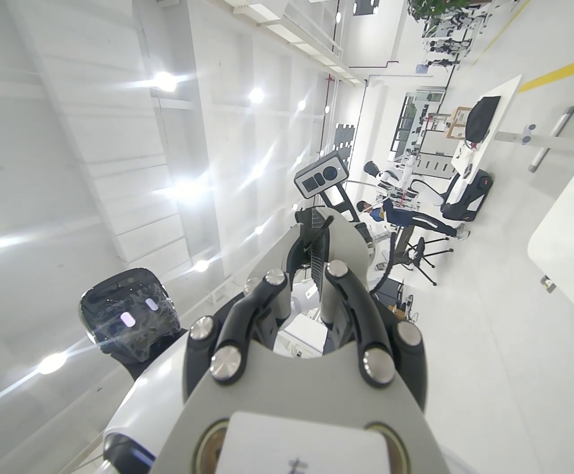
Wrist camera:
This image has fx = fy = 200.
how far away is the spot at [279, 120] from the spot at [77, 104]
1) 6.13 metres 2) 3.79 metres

2

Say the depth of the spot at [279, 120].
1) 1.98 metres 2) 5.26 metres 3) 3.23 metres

2

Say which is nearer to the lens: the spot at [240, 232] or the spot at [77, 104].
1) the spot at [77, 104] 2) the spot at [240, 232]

1

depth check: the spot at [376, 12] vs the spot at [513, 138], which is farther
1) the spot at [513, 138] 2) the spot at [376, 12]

2

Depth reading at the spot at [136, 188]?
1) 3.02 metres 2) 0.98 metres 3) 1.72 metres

1

